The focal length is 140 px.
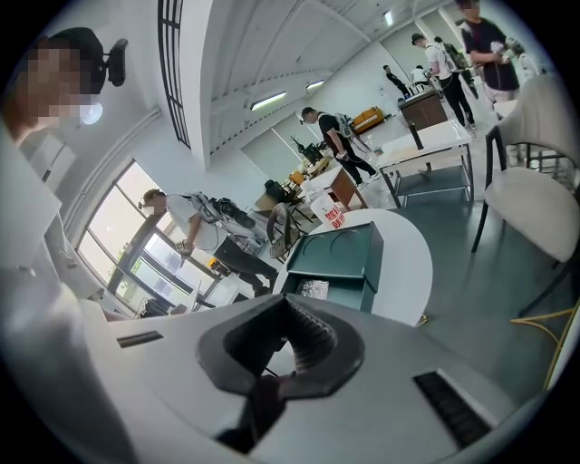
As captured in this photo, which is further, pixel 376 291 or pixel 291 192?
pixel 291 192

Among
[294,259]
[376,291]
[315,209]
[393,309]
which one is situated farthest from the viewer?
[294,259]

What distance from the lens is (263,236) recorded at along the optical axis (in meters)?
3.37

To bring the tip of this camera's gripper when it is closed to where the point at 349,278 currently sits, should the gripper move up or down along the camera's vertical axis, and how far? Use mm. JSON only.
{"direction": "down", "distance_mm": 51}

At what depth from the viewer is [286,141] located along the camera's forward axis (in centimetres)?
439.4

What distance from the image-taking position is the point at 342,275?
26.2 centimetres

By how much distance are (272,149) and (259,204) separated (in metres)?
2.00

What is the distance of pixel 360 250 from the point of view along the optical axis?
269 millimetres

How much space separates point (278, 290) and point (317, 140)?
6.03m

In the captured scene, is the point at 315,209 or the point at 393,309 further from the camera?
the point at 315,209

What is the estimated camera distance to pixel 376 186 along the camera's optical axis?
2000 millimetres

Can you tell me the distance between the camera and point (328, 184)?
4.661 feet

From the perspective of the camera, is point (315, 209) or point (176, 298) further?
point (176, 298)

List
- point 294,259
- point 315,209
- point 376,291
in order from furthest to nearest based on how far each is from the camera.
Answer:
point 294,259
point 315,209
point 376,291

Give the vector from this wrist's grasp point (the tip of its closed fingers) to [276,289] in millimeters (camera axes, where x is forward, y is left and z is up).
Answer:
(376, 34, -181)

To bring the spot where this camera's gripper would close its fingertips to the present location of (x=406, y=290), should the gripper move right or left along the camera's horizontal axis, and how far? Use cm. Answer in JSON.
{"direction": "right", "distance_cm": 23.6}

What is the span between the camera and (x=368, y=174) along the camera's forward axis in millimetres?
2335

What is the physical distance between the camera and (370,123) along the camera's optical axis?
3752mm

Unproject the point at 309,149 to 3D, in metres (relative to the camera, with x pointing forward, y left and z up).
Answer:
(4.419, -0.771, 2.766)

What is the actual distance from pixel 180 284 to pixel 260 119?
5725 millimetres

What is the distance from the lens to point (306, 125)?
15.460 feet

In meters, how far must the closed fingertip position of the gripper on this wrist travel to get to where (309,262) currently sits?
0.27

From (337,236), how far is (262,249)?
299.8cm

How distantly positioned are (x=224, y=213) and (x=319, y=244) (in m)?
2.62

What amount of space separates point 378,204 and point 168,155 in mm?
4903

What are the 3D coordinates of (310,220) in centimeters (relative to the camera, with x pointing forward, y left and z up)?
(241.9, -40.6, 11.4)

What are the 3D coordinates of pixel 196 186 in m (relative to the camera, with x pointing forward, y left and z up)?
(3.190, 2.463, 1.098)
